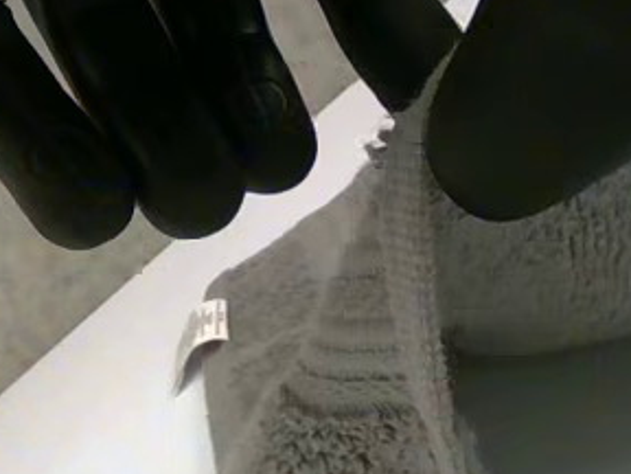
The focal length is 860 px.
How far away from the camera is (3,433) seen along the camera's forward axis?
1.727ft

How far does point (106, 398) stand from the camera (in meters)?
0.466

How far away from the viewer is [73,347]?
56.9 centimetres

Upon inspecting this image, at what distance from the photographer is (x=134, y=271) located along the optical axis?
619mm

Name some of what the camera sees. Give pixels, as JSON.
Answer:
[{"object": "small white label", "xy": [204, 341]}]

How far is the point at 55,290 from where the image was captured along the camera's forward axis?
60.3 cm

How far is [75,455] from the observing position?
431mm

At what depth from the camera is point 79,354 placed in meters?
0.547
